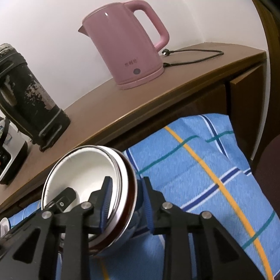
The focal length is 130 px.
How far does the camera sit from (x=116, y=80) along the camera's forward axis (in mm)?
326

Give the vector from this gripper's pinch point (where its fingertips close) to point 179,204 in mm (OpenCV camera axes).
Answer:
(58, 27, 3)

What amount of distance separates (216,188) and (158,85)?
0.712 feet

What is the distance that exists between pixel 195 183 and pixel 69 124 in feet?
1.079

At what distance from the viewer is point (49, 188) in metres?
0.127

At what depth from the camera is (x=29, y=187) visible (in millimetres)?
218

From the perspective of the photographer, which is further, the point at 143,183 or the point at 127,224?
the point at 143,183

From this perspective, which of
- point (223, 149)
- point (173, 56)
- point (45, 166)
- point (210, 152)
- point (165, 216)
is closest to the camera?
point (165, 216)

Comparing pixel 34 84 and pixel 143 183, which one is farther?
pixel 34 84

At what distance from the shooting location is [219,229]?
5.1cm

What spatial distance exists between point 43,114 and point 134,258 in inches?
13.28

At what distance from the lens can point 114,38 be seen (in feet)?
0.769

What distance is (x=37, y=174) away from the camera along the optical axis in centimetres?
21.4

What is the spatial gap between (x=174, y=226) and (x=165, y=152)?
5.33 inches

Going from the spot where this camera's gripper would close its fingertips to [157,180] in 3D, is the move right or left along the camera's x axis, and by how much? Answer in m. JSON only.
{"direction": "right", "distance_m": 0.035}

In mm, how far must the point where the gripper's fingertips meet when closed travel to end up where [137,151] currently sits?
90

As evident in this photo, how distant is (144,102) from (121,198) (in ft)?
0.571

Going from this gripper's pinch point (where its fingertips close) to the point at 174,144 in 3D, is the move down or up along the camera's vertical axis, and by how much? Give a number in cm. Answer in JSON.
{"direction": "up", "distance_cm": 3.7}

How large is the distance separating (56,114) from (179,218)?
1.121 feet

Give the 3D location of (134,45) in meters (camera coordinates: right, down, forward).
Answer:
(-0.007, -0.219, 0.249)

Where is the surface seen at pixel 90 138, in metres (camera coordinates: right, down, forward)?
(-0.086, -0.003, 0.218)

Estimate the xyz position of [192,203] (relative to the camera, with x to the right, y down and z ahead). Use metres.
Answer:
(0.059, 0.068, 0.124)

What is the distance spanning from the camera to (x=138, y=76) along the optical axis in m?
0.288

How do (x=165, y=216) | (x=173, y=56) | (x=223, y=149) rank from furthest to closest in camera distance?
(x=173, y=56) > (x=223, y=149) > (x=165, y=216)

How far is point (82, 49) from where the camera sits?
1.388 ft

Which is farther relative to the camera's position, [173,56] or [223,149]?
[173,56]

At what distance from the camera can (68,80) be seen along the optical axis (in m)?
0.473
